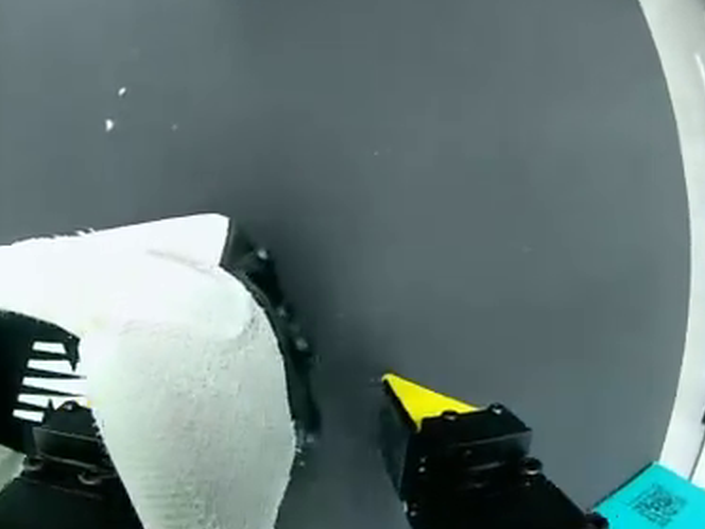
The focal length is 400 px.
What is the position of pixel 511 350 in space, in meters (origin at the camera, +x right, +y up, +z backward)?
(0.079, -0.042, -0.183)

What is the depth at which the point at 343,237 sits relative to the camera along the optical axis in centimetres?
15.7

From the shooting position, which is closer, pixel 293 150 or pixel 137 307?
pixel 137 307

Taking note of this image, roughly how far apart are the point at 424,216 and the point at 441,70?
67 mm

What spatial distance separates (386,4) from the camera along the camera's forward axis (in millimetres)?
154

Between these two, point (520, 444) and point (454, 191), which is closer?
point (520, 444)

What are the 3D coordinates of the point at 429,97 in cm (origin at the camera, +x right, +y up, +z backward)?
(3.6, 7.1, -16.2)

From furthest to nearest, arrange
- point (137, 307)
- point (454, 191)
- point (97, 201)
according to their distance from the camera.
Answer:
point (454, 191), point (97, 201), point (137, 307)

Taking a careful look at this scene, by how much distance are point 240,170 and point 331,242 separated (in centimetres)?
4.5

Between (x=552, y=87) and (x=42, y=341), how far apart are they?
0.250 m

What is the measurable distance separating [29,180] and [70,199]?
0.91 inches

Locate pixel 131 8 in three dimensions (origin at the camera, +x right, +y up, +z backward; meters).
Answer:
(-0.090, 0.110, -0.126)

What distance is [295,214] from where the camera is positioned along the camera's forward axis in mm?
152

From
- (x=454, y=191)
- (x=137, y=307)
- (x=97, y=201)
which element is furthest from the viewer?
(x=454, y=191)

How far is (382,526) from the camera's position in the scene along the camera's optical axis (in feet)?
0.582

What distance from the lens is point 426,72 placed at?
0.161 m

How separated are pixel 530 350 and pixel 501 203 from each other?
75 mm

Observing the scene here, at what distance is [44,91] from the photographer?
119mm

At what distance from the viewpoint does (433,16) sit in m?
0.160

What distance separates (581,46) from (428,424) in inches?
8.82

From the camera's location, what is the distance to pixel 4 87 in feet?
0.371

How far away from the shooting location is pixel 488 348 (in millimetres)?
180
